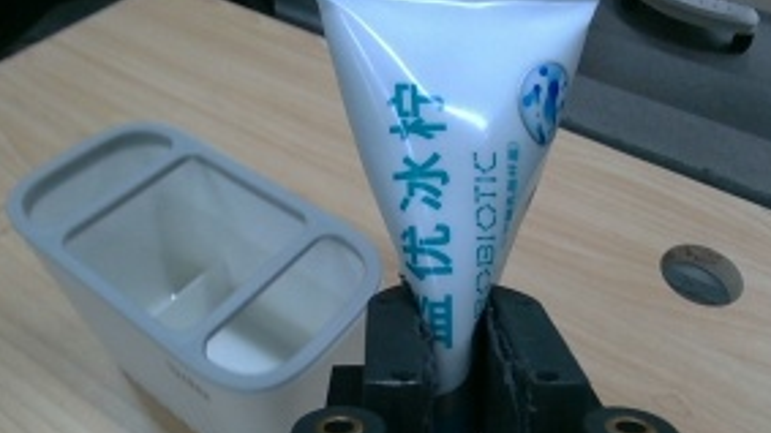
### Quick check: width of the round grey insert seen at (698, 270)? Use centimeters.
4.7 cm

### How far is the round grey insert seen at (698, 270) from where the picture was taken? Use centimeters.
36.7 cm

